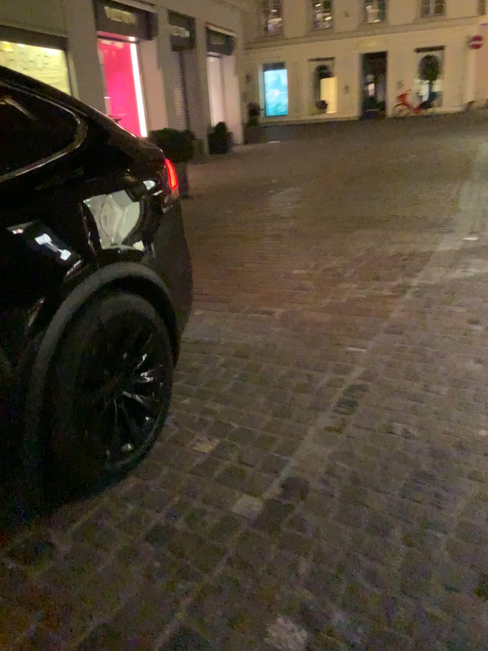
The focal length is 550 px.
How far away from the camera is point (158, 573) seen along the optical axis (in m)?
1.72

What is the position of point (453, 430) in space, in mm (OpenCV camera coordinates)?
(871, 435, 2308)

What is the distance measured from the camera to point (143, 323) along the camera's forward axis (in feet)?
7.01

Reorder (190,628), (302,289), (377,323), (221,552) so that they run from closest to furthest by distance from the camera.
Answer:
(190,628)
(221,552)
(377,323)
(302,289)

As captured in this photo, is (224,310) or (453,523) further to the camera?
(224,310)

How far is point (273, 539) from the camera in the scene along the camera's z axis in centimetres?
182

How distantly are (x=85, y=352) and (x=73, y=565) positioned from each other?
2.23 ft

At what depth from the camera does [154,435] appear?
2.33 m

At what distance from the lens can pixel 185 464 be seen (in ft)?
7.31

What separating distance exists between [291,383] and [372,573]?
1.21 metres

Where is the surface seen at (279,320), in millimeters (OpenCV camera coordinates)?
(222, -30, 3531)

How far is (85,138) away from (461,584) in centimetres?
199

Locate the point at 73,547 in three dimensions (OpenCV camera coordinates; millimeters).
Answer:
(-564, 733, 1835)

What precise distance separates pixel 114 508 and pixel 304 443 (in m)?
0.80

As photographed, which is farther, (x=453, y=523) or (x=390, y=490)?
(x=390, y=490)

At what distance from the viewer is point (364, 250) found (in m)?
4.85

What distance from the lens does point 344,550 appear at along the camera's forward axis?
1.76 metres

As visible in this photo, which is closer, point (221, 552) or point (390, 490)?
point (221, 552)

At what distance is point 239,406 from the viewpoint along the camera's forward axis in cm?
260

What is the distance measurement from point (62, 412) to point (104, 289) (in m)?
0.43

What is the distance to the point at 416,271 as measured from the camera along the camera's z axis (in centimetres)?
426

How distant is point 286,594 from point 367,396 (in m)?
1.18

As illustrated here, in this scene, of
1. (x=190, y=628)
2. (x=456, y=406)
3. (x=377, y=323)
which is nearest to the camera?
(x=190, y=628)
